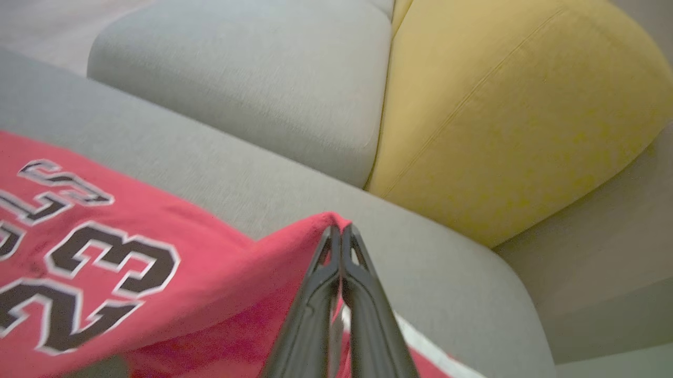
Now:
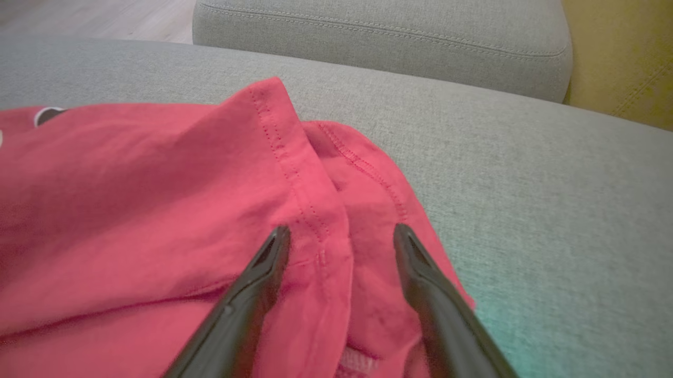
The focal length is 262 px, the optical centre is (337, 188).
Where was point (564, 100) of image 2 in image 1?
[362, 178]
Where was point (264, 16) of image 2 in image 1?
[158, 68]
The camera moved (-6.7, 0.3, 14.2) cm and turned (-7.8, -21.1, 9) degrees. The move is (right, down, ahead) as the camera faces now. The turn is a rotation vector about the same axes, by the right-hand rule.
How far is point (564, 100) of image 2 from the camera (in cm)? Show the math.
In image 1: (362, 178)
Lens distortion: too large to triangulate
Estimated depth ≈ 33.1 cm
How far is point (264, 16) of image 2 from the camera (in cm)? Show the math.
In image 1: (158, 68)
Lens distortion: small
Without the rotation = (158, 68) rotated by (7.8, 21.1, -9) degrees = (253, 67)
Parallax in y = 67 - 16 = 51 px
Pixels from centre = 67 - 188 = -121 px
Depth = (focal length · move down - pixels from centre · move ahead) / parallax = (262 · 0.3 - (-121) · 14.2) / 51 = (78.6 - (-1718.2)) / 51 = 1796.8 / 51 = 35.2 cm
